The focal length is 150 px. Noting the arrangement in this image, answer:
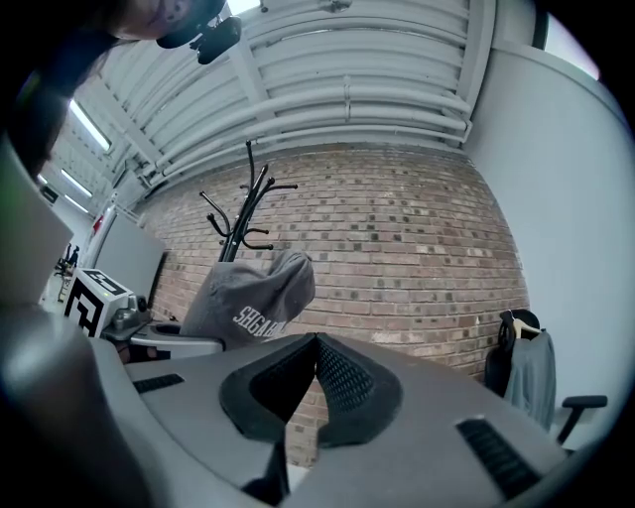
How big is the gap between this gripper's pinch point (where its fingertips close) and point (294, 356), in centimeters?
2.8

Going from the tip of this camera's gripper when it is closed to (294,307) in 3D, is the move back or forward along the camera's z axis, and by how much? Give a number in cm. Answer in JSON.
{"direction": "forward", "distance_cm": 9.1}

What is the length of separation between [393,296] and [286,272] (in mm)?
584

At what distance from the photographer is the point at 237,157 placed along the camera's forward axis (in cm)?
137.3

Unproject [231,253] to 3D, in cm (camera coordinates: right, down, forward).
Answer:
(-28.3, -0.4, 45.4)

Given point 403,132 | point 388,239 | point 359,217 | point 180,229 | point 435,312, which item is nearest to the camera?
point 435,312

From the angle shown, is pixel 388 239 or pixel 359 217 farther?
pixel 359 217

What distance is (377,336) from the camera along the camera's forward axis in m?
0.547

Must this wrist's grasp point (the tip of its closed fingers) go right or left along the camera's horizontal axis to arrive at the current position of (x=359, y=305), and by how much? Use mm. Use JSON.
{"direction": "right", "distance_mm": 187}

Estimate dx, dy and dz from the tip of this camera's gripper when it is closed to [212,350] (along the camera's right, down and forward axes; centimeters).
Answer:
(-11.3, 5.7, 2.7)

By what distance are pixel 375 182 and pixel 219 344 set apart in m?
1.072

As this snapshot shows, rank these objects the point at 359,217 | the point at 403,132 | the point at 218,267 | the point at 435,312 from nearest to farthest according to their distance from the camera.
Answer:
the point at 218,267, the point at 435,312, the point at 359,217, the point at 403,132

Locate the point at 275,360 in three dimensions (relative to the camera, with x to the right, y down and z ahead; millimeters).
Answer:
(-23, 57, 69)

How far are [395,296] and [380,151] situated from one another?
1.135 meters

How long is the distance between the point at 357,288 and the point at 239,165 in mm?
1590

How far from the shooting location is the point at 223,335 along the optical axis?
15.1 cm

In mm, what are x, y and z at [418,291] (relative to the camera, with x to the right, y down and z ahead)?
(449, 163, 587)

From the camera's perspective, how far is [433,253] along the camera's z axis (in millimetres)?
641

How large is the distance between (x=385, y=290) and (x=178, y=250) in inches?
58.94

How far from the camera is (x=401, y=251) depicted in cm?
67.6

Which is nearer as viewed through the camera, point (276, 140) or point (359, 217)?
point (359, 217)

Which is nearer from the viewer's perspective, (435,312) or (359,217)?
(435,312)

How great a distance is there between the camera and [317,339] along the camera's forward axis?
0.101 meters

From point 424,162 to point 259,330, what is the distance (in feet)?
4.739

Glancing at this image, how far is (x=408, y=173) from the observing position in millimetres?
889

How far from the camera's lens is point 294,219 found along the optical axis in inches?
33.84

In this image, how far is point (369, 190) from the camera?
86.5 centimetres
